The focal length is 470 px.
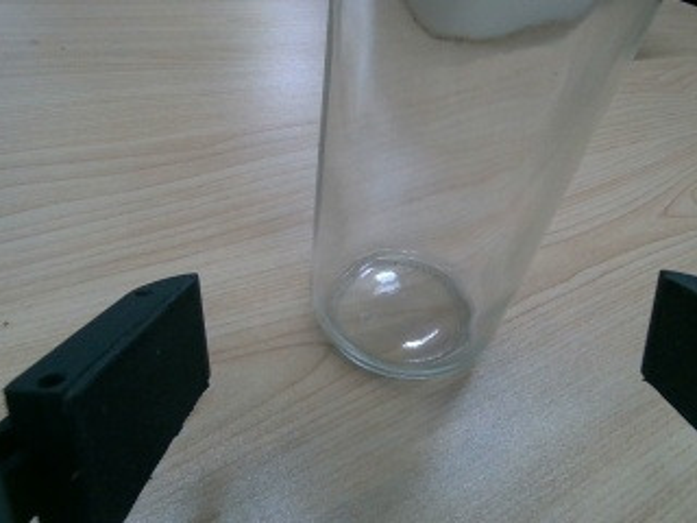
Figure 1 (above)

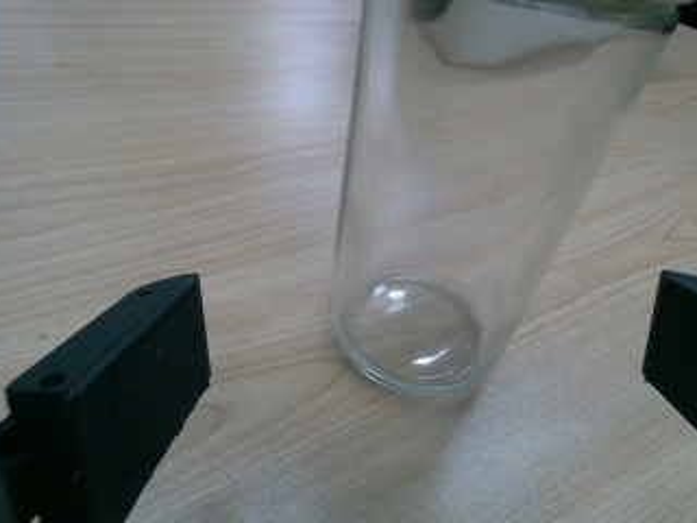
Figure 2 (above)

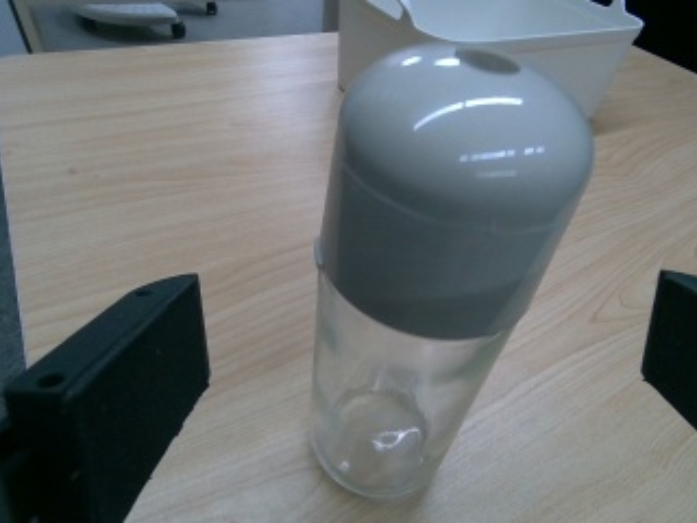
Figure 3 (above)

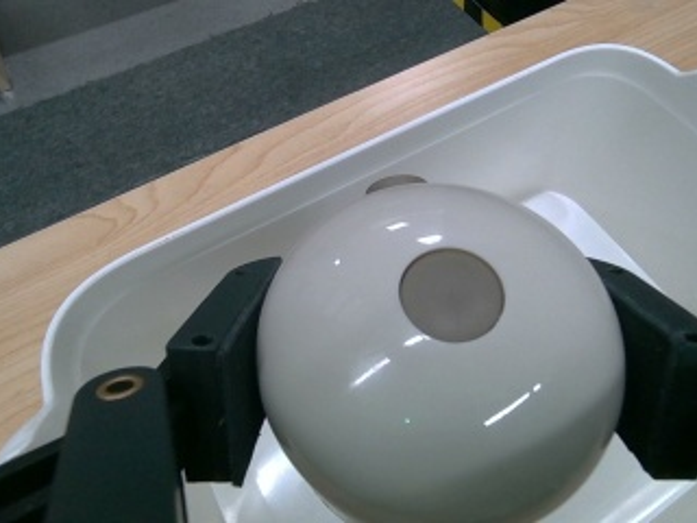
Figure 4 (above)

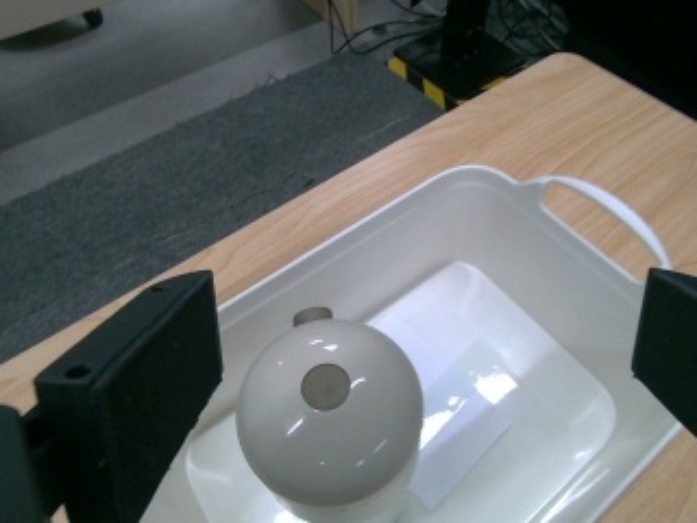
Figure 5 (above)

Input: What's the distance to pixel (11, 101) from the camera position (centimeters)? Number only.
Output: 151.1
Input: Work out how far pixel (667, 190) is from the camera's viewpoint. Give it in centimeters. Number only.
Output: 38.2
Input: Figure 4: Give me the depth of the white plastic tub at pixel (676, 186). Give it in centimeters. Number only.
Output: 20.5
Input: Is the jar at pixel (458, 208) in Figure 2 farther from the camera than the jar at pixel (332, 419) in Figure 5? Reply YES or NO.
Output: NO.
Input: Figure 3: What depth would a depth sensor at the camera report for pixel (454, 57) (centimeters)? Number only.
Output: 9.7
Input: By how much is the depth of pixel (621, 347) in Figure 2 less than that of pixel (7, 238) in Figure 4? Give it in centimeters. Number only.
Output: 85.7
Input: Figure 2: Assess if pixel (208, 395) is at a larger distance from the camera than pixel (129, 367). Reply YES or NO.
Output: YES.
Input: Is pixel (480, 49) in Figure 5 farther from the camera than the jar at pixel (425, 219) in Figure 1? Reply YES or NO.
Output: YES.
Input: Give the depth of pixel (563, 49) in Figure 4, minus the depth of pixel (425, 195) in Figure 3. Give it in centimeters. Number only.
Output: 24.2
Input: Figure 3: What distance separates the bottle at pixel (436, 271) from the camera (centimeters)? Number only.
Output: 10.1
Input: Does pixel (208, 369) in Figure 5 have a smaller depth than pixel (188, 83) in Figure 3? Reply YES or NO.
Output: YES.
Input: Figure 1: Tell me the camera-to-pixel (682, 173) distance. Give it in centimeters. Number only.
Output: 25.6
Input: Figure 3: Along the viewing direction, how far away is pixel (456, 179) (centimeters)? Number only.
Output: 8.9
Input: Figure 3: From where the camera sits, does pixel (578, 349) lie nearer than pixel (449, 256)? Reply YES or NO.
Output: NO.
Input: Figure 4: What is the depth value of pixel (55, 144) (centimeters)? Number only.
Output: 114.5
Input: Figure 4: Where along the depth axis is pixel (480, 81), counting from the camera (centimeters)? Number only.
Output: 32.1
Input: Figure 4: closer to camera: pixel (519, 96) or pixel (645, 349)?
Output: pixel (645, 349)
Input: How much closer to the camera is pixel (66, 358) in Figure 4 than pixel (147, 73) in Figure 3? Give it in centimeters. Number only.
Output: 30.3
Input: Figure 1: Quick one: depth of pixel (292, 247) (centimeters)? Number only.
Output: 17.9
